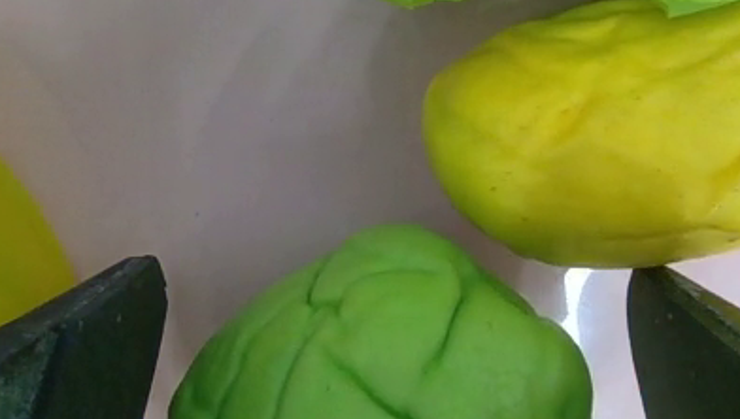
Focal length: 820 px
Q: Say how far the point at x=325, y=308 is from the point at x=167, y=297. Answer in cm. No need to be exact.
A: I'd say 5 cm.
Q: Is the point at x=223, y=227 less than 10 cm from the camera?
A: No.
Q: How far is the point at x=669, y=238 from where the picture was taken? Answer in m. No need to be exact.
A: It's 0.12 m away.
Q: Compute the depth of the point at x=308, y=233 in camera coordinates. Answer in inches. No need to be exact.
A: The depth is 6 in.
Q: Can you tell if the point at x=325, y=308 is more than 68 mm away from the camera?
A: Yes.
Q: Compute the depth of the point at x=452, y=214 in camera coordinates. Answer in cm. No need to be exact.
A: Roughly 16 cm.
